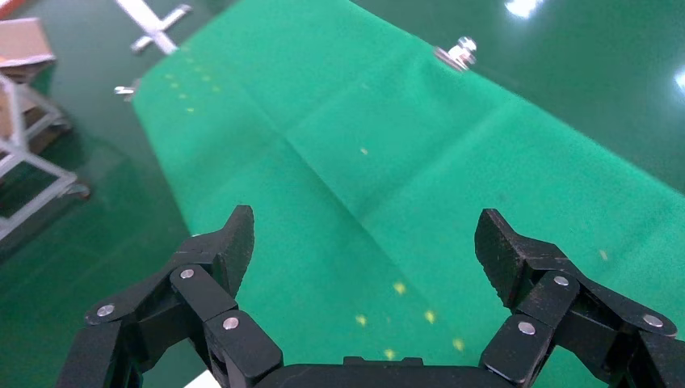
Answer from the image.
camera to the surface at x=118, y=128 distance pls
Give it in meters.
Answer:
2.48 m
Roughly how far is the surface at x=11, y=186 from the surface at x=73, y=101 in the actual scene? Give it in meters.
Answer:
0.86 m
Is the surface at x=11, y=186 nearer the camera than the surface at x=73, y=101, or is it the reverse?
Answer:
The surface at x=11, y=186
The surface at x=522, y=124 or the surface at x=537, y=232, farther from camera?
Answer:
The surface at x=522, y=124
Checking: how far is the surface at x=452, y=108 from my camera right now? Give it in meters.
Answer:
0.59 m
